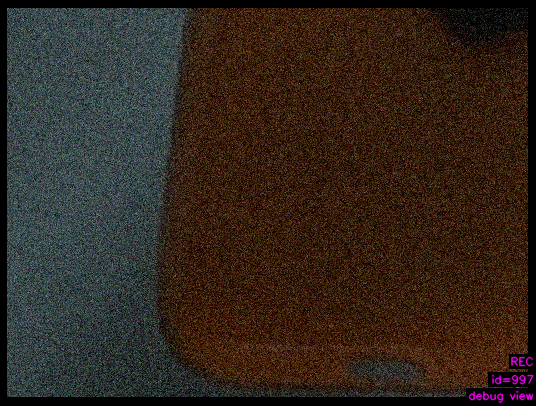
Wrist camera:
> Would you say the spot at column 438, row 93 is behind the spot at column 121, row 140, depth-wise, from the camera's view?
no
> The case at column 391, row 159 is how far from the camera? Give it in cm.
about 11.3 cm
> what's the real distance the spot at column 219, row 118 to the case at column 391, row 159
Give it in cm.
about 2.5 cm
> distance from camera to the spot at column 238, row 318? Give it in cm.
about 12.0 cm
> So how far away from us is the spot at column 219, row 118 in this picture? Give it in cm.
about 10.7 cm
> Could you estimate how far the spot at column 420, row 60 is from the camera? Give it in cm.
about 10.7 cm
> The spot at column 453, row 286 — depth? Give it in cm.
about 12.4 cm
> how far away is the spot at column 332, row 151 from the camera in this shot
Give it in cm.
about 11.1 cm
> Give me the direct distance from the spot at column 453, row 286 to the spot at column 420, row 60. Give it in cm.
about 3.7 cm
